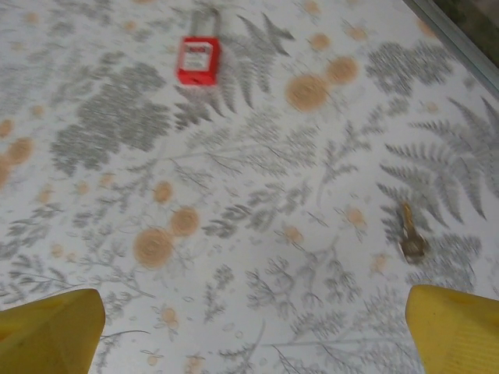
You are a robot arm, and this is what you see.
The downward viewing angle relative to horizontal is 75 deg.
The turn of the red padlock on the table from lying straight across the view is 87 deg.
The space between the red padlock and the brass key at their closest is 212 mm.
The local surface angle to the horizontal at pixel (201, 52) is 1 deg.
